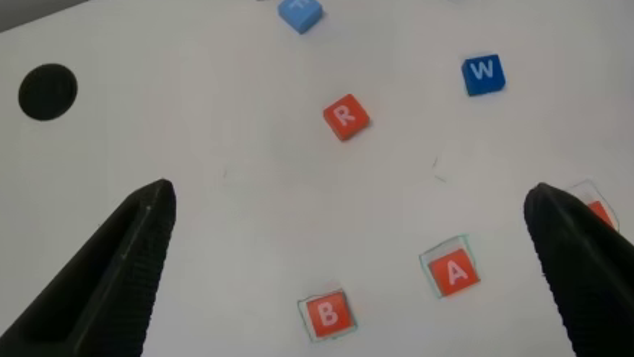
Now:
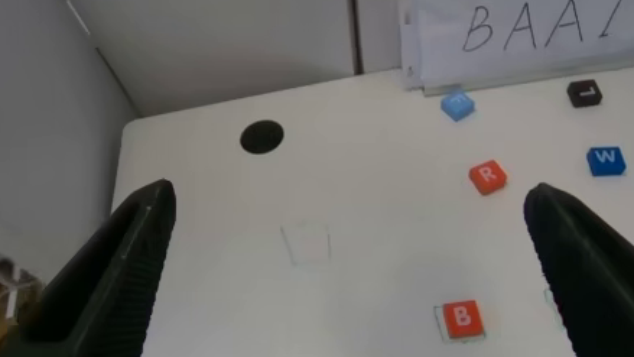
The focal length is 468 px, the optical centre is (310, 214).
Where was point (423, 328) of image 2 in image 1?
[287, 331]
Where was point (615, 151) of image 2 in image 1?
[494, 60]
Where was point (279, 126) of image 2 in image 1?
[68, 72]
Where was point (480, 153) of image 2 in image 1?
[334, 84]
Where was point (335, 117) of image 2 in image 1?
[143, 48]
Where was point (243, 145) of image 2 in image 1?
[24, 108]
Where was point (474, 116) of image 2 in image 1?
[323, 24]
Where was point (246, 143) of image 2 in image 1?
[27, 105]
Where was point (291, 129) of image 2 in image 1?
[84, 75]
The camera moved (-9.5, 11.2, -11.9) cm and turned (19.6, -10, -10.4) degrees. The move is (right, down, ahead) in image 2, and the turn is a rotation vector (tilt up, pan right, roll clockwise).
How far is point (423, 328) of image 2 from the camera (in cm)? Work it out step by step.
Same point in image 1: (287, 331)
Lens distortion: small
Corrected for the turn = (287, 331) rotated by (-19.6, 10, 10.4) degrees = (332, 526)
Disparity in y = 526 - 328 = 198 px
Pixels from centre = 526 - 214 = 312 px
Depth = (focal length * move down - pixels from centre * move ahead) / disparity = (468 * 11.2 - 312 * (-11.9)) / 198 = (5241.6 - (-3712.8)) / 198 = 8954.4 / 198 = 45.2 cm
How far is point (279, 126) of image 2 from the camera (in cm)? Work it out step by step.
Same point in image 1: (68, 72)
Lens distortion: small
Corrected for the turn = (68, 72) rotated by (-19.6, 10, 10.4) degrees = (185, 210)
Disparity in x = 185 - 279 = -94 px
Pixels from centre = 185 - 310 = -125 px
Depth = (focal length * move right - pixels from centre * move ahead) / disparity = (468 * (-9.5) - (-125) * (-11.9)) / (-94) = (-4446 - 1487.5) / (-94) = -5933.5 / (-94) = 63.1 cm
